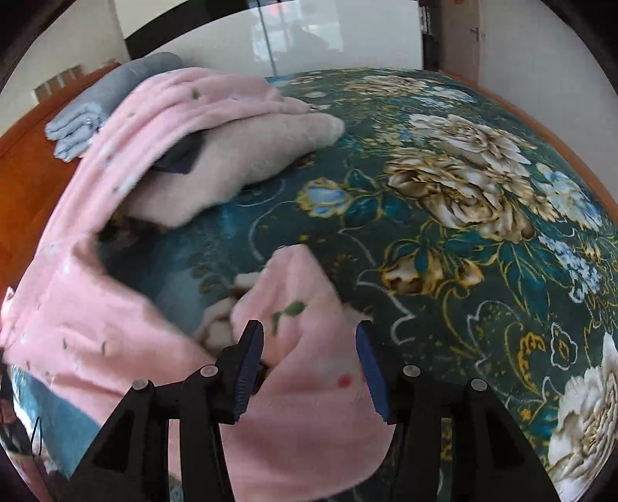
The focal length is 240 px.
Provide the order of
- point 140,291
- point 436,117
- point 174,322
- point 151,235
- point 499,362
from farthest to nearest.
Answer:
point 436,117 → point 151,235 → point 140,291 → point 174,322 → point 499,362

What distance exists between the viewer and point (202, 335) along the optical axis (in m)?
0.21

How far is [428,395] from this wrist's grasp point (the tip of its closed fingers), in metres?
0.08

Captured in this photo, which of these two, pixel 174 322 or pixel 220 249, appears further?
pixel 220 249

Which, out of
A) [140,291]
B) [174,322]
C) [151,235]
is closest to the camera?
[174,322]

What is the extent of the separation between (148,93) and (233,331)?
0.33 m

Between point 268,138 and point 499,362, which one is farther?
point 268,138

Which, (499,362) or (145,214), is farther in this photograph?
(145,214)

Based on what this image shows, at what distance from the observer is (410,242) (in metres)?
0.23

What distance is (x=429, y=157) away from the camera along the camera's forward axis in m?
0.31

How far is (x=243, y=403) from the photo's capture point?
2.80 inches

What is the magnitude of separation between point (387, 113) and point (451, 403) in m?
0.56

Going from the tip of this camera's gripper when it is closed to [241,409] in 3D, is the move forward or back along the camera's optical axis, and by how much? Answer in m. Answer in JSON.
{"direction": "back", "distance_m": 0.061}

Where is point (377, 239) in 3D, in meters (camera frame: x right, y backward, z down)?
(0.072, -0.237, -0.027)

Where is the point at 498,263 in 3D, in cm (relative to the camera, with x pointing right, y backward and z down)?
(20.1, -19.1, -0.3)

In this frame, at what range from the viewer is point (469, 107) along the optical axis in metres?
0.46

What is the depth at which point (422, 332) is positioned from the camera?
173mm

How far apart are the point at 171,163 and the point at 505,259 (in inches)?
15.92

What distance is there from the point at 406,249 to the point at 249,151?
211mm

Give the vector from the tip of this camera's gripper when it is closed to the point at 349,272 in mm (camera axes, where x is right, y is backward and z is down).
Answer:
(37, -91, -30)

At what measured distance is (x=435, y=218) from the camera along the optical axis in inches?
9.45

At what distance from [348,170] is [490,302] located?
0.838 feet

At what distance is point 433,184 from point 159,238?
1.344 feet

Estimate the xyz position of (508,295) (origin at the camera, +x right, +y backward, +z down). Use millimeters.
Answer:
(195, -169, 29)

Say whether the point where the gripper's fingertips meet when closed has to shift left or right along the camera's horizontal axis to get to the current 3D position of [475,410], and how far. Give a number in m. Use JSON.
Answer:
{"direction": "right", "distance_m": 0.052}

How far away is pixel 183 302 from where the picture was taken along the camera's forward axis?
237mm

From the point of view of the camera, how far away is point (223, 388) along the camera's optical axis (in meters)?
0.07
